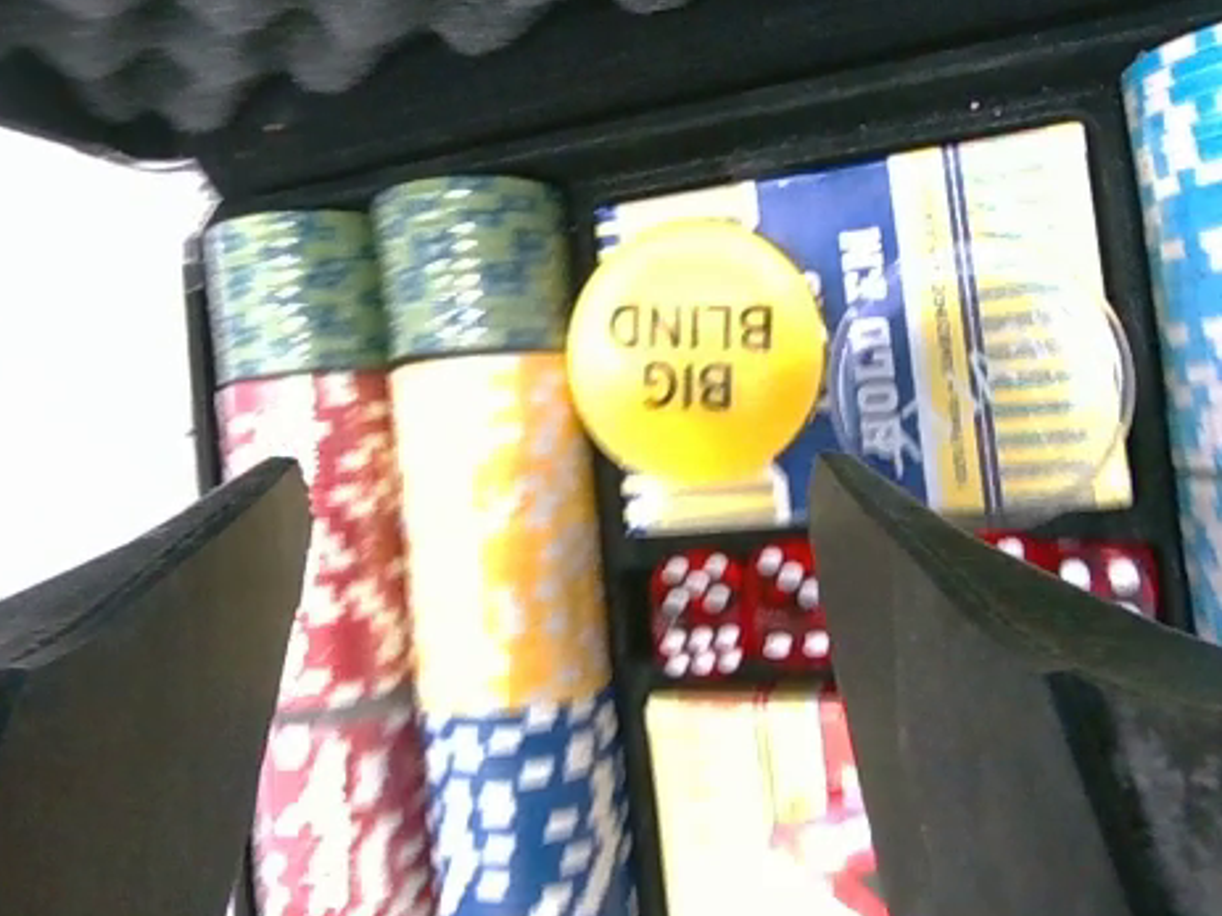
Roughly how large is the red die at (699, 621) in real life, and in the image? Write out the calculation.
Actual span ≈ 2.4 cm
Edge pixels: (694, 550), (704, 676)
Span in the image = sqrt((704 - 694)^2 + (676 - 550)^2) = 126 px
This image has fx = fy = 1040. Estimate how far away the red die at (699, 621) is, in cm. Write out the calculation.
Distance from the camera = focal length * actual span / span in the image = 1040 * 2.4 / 126 = 19.8 cm
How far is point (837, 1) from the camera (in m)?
0.18
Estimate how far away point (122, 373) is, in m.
0.29
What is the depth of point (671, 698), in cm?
20.1
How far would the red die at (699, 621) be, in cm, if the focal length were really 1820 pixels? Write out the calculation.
Distance from the camera = focal length * actual span / span in the image = 1820 * 2.4 / 126 = 34.7 cm
